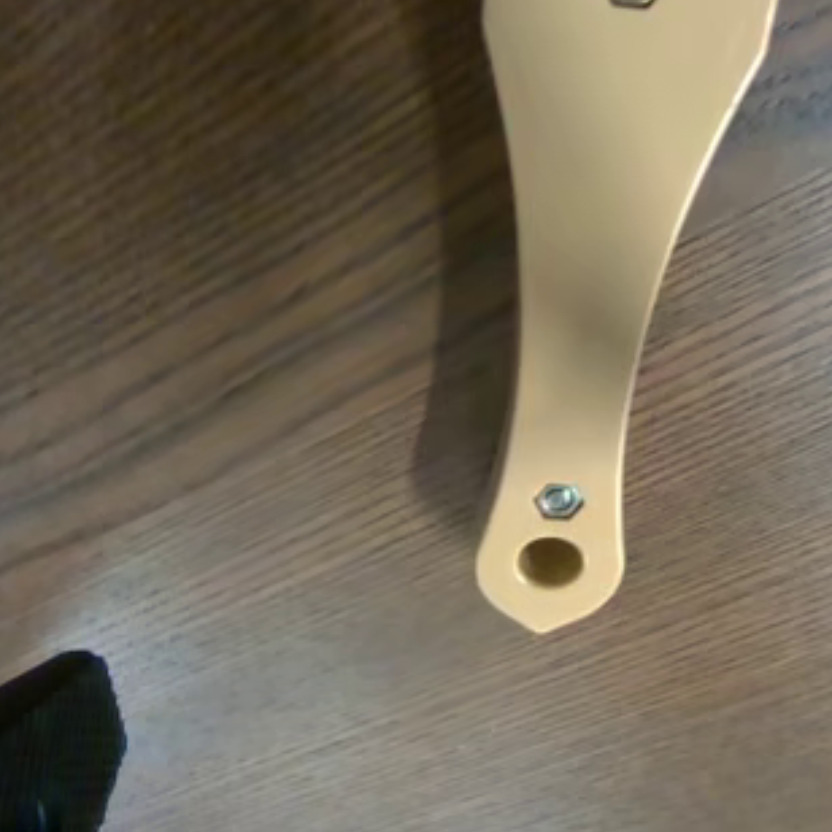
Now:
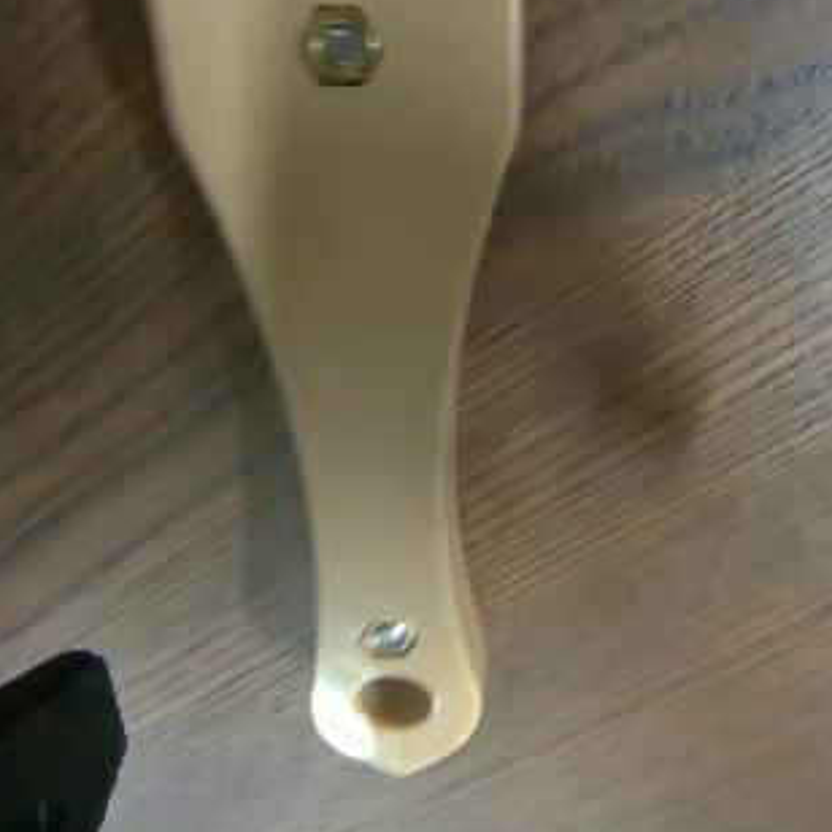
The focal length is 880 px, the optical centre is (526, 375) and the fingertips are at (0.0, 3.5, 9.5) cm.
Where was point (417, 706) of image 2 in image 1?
[568, 568]
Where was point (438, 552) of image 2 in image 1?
[618, 430]
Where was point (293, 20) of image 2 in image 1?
out of view
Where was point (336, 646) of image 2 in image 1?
[512, 504]
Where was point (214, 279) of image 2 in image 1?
[450, 172]
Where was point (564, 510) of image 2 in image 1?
[707, 409]
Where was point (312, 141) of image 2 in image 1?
[593, 53]
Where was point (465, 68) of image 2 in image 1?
[733, 3]
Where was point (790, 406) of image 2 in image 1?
out of view
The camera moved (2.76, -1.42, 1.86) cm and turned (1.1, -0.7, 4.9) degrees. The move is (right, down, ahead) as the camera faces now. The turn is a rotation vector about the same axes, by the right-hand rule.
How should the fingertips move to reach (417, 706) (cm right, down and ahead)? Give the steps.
Same point in image 1: (568, 568)
Lens distortion: small
Without the rotation = (568, 568) rotated by (-1.1, 0.7, -4.9) degrees = (596, 581)
Parallax in x = 596 - 417 = 179 px
Pixels from centre = 596 - 526 = 70 px
Depth = (focal length * move right - pixels from centre * move ahead) / parallax = (880 * 2.76 - 70 * 1.86) / 179 = (2428.8 - 130.2) / 179 = 2298.6 / 179 = 12.8 cm
Right of the camera = (x - centre x) * depth / focal length = (417 - 526) * 12.8 / 880 = -1.6 cm
Down from the camera = (y - centre y) * depth / focal length = (706 - 375) * 12.8 / 880 = 4.8 cm
From the fingertips = (right, down, depth) - fingertips = (-1.6, 4.8, 12.8) - (0.0, 3.5, 9.5) = (-1.6, 1.3, 3.3) cm
Between the fingers? no
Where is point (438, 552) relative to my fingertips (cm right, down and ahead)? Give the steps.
Same point in image 1: (618, 430)
Lens distortion: small
Without the rotation = (618, 430) rotated by (-1.1, 0.7, -4.9) degrees = (634, 439)
Parallax in x = 634 - 438 = 196 px
Pixels from centre = 634 - 526 = 108 px
Depth = (focal length * move right - pixels from centre * move ahead) / parallax = (880 * 2.76 - 108 * 1.86) / 196 = (2428.8 - 200.88) / 196 = 2227.92 / 196 = 11.4 cm
Right of the camera = (x - centre x) * depth / focal length = (438 - 526) * 11.4 / 880 = -1.1 cm
Down from the camera = (y - centre y) * depth / focal length = (552 - 375) * 11.4 / 880 = 2.3 cm
From the fingertips = (right, down, depth) - fingertips = (-1.1, 2.3, 11.4) - (0.0, 3.5, 9.5) = (-1.1, -1.2, 1.9) cm
Between the fingers? no
